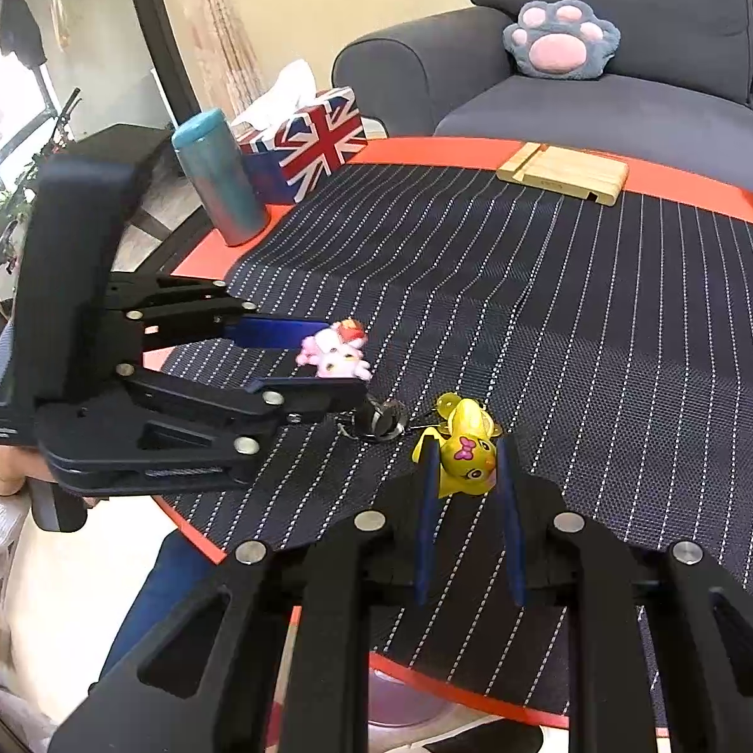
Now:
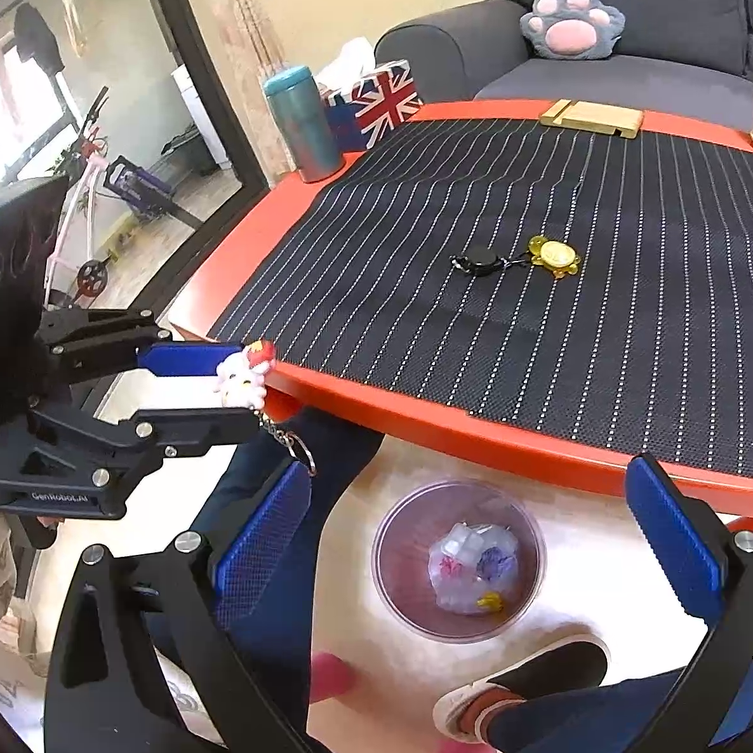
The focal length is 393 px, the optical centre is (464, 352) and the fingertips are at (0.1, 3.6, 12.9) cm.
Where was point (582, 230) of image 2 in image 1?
[515, 373]
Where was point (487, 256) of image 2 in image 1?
[383, 417]
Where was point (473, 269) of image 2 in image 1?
[362, 438]
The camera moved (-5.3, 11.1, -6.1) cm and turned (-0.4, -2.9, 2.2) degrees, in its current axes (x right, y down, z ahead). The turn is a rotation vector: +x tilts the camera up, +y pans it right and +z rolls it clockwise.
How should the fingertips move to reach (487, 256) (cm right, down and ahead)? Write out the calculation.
Same point in image 1: (383, 417)
Lens distortion: small
Corrected for the turn = (383, 417) rotated by (0.4, 2.9, -2.2) degrees = (406, 416)
Disparity in y = 416 − 256 = 160 px
Pixels from centre = 416 − 352 = 64 px
Depth = (focal length × move down − pixels from centre × move ahead) ÷ disparity = (393 × 11.1 − 64 × (-6.1)) ÷ 160 = (4362.3 − (-390.4)) ÷ 160 = 4752.7 ÷ 160 = 29.7 cm
Right of the camera ≈ 1.8 cm
Down from the camera ≈ -7.4 cm
From the fingertips = (right, down, depth) − fingertips = (1.8, -7.4, 29.7) − (0.1, 3.6, 12.9) = (1.7, -11.0, 16.8) cm
Would closing now pinch that exact spot? no
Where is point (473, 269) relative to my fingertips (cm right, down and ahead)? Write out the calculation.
Same point in image 1: (362, 438)
Lens distortion: small
Corrected for the turn = (362, 438) rotated by (0.4, 2.9, -2.2) degrees = (386, 438)
Disparity in y = 438 − 269 = 169 px
Pixels from centre = 438 − 352 = 86 px
Depth = (focal length × move down − pixels from centre × move ahead) ÷ disparity = (393 × 11.1 − 86 × (-6.1)) ÷ 169 = (4362.3 − (-524.6)) ÷ 169 = 4886.9 ÷ 169 = 28.9 cm
Right of the camera = (x − centre x) × depth ÷ focal length = (473 − 464) × 28.9 ÷ 393 = 0.7 cm
Down from the camera = (y − centre y) × depth ÷ focal length = (269 − 352) × 28.9 ÷ 393 = -6.1 cm
From the fingertips = (right, down, depth) − fingertips = (0.7, -6.1, 28.9) − (0.1, 3.6, 12.9) = (0.6, -9.7, 16.0) cm
Would closing now pinch that exact spot? no
